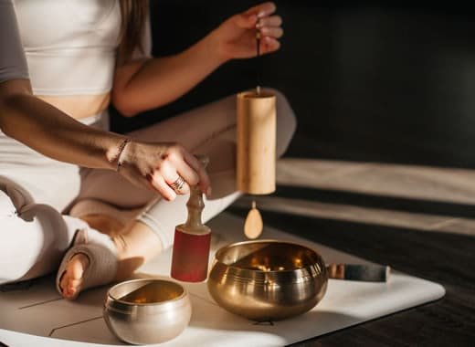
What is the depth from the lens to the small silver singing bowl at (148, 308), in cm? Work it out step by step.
Opposite edges: (103, 310), (192, 310)
True size across the view ≈ 12.5 cm
Size in pixels = 192 - 103 = 89 px
Focal length ≈ 1530 px
Distance from the camera = focal length × true size / size in pixels = 1530 × 12.5 / 89 = 214.9 cm
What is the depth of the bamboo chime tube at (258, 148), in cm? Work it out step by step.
Opposite edges: (256, 90), (256, 195)
True size across the view ≈ 16.5 cm
Size in pixels = 195 - 90 = 105 px
Distance from the camera = focal length × true size / size in pixels = 1530 × 16.5 / 105 = 240.4 cm
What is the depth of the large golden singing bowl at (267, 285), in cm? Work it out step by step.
Opposite edges: (207, 280), (328, 280)
True size across the view ≈ 17.6 cm
Size in pixels = 328 - 207 = 121 px
Distance from the camera = focal length × true size / size in pixels = 1530 × 17.6 / 121 = 222.5 cm
